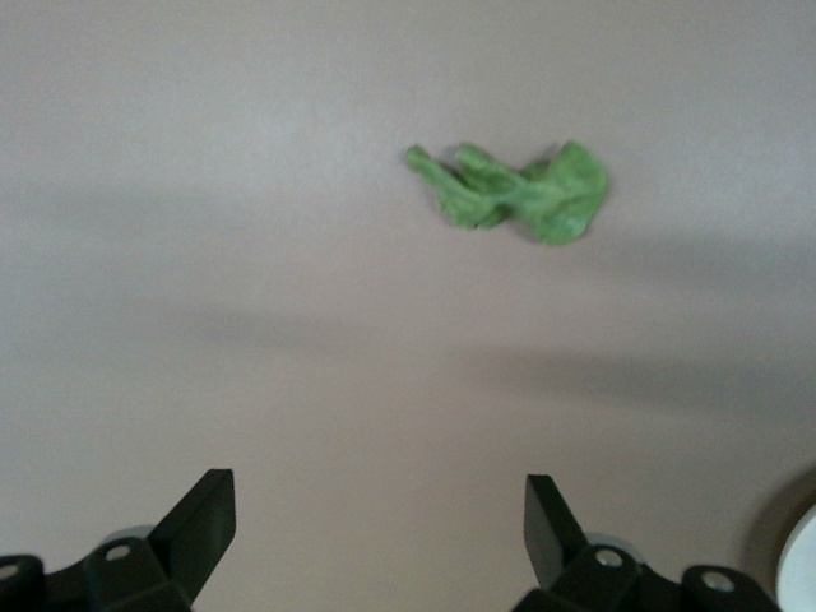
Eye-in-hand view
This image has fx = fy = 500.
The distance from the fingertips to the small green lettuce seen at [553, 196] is 9 in.
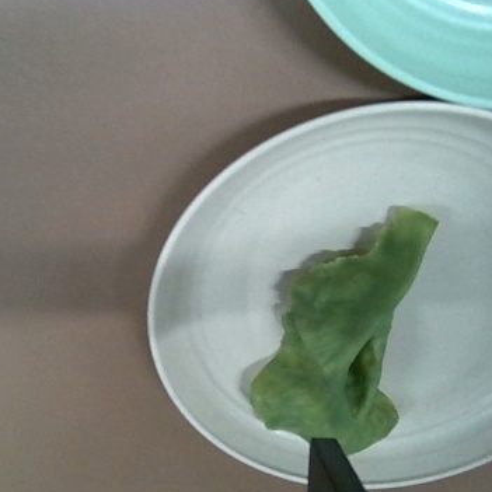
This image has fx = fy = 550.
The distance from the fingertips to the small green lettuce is 4 in.
